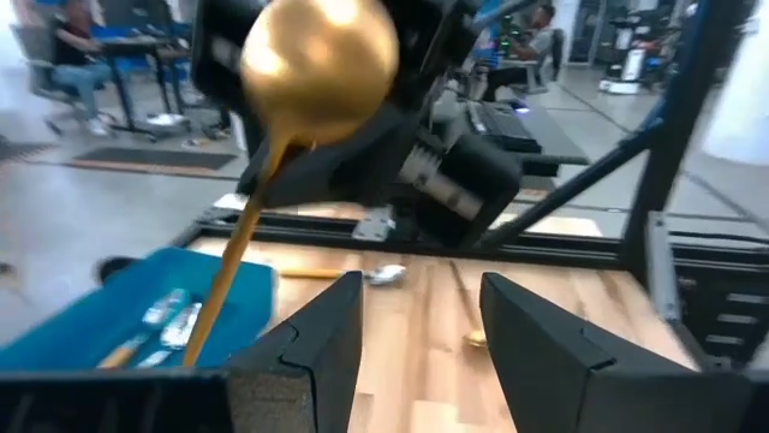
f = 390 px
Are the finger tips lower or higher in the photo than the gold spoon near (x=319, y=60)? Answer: The finger tips are lower in the photo.
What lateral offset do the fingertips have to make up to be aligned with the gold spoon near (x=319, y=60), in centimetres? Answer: Measured left/right from the fingertips, the gold spoon near (x=319, y=60) sits 3.3 cm left.
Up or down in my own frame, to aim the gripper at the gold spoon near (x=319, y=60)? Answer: To aim directly at the gold spoon near (x=319, y=60), the end effector must shift, in its own frame, up.
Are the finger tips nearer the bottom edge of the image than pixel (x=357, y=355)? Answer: No.
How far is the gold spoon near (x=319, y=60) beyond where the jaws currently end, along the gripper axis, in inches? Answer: In the gripper's forward direction, the gap from the tips to the gold spoon near (x=319, y=60) measures 1.5 in.
